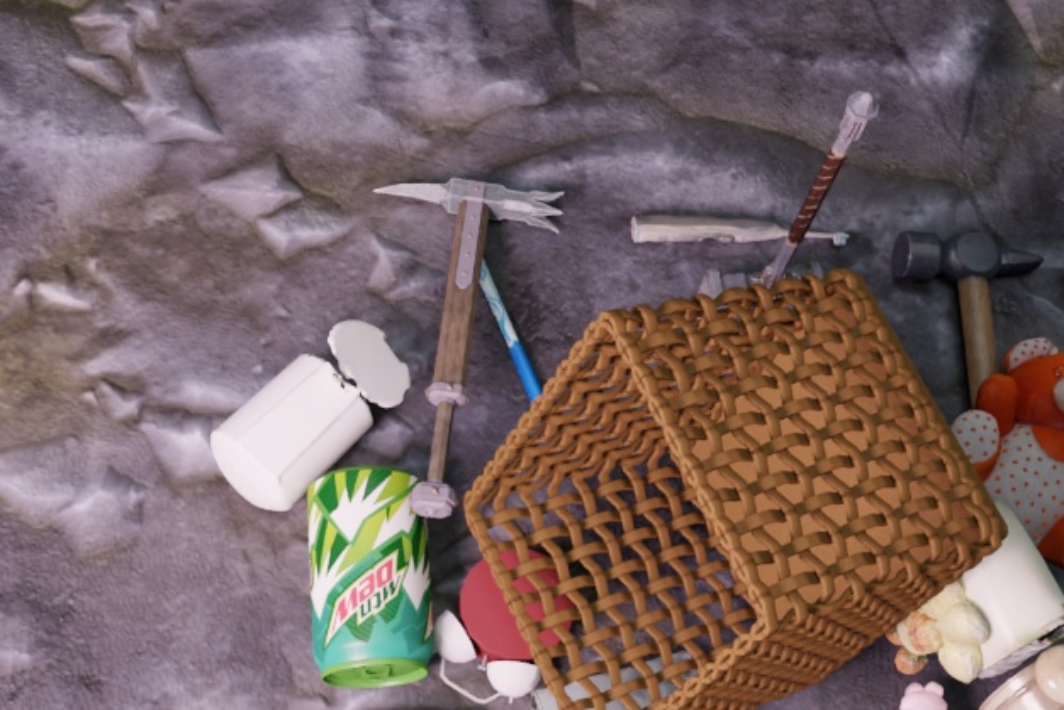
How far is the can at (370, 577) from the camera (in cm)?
110.7
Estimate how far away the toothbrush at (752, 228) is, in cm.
129.7
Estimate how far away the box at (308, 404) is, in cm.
113.7
